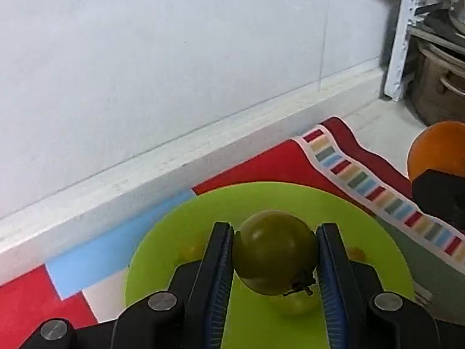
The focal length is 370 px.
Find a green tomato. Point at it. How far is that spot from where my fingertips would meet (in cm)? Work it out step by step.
Where the fingertips would meet: pixel (273, 235), depth ≈ 13.1 cm
Green tomato: pixel (273, 247), depth ≈ 10.6 cm
Ahead = object depth − fingertip depth = 10.6 − 13.1 = -2.5 cm
Right of the fingertips ≈ 0.0 cm
Down from the fingertips ≈ -0.3 cm
Total distance = √(ahead² + right² + down²) = √((-2.5)² + 0.0² + (-0.3)²) = 2.5 cm
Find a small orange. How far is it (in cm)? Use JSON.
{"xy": [452, 147], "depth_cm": 13.5}
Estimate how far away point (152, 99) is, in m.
0.294
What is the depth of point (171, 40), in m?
0.280
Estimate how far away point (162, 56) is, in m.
0.282
